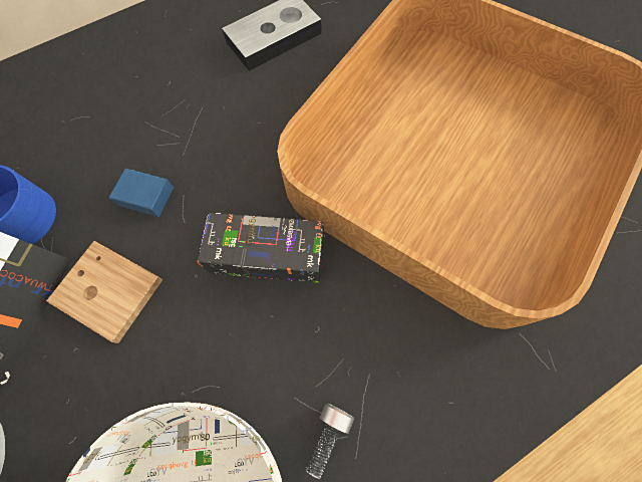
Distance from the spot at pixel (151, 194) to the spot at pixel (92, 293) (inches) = 3.8
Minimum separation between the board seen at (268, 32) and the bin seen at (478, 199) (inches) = 2.8
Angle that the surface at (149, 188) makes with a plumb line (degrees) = 90
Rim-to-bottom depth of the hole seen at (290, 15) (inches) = 0.3
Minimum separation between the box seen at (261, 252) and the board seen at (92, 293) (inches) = 1.6
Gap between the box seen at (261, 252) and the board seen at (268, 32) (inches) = 7.3
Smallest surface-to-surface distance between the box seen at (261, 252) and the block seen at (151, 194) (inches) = 2.3
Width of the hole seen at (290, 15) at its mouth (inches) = 1.0
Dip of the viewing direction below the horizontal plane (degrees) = 69
